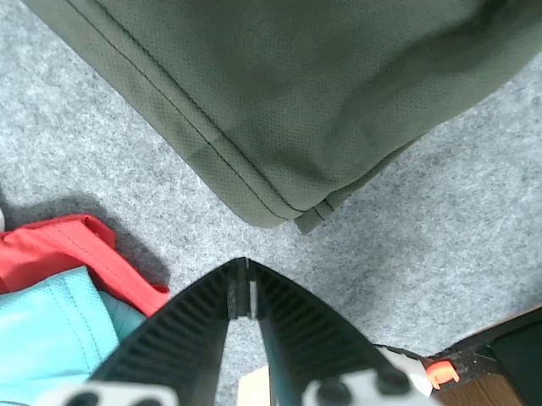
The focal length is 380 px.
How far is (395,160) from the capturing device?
180mm

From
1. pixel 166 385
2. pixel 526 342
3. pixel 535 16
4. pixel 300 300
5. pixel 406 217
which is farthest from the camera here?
pixel 526 342

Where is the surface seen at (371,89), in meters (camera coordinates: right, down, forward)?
(0.042, -0.047, 0.157)

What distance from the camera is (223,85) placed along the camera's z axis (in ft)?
0.509

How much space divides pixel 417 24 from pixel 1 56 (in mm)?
159

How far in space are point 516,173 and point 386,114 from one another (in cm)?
8.0

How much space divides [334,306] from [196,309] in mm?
139

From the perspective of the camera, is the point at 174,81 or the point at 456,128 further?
the point at 456,128

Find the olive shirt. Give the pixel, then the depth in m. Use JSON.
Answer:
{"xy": [322, 94], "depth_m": 0.158}

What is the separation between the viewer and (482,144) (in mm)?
179

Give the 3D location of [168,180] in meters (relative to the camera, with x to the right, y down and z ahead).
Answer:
(-0.047, -0.011, 0.178)

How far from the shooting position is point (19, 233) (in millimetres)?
172

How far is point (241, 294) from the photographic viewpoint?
0.369 feet

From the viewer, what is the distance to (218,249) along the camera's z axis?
0.199 meters

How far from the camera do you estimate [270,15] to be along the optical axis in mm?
142

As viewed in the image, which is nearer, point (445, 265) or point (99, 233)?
point (99, 233)

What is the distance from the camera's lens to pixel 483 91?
0.526ft

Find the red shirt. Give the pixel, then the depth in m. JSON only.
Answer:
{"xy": [51, 245], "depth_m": 0.177}

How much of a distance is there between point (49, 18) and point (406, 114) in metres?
0.141
